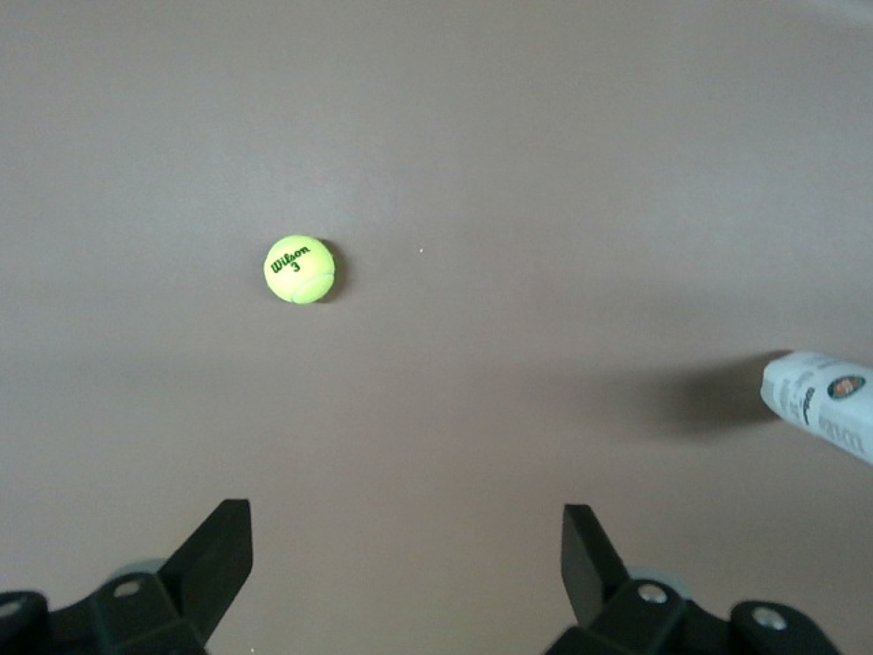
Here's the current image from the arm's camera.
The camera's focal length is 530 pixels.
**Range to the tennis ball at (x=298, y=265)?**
About 506mm

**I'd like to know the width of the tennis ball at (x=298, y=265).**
About 68mm

